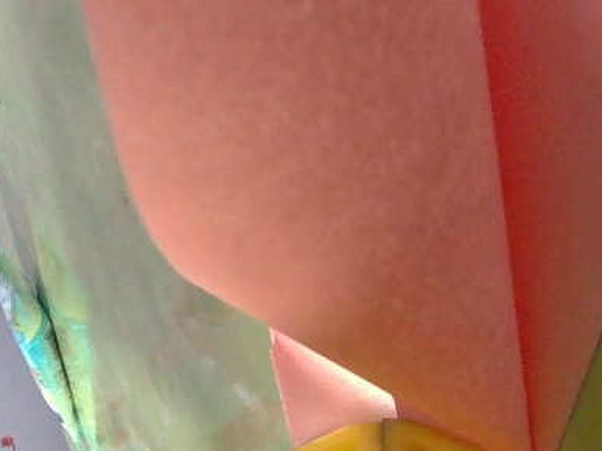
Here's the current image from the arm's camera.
The camera is separated from the point at (259, 350) by 13.4 centimetres.
Going straight from the point at (14, 283) to the point at (574, 76) covers 43.2 centimetres.
A string stretched from the point at (259, 350) to the point at (234, 414) would measure 3.7 centimetres.
The range from the camera to the point at (14, 283) is 42.4 centimetres.
Out of the point at (453, 391) and the point at (234, 414), the one further from the camera is the point at (234, 414).
The point at (260, 411) lies at roughly 14.5 centimetres from the camera.
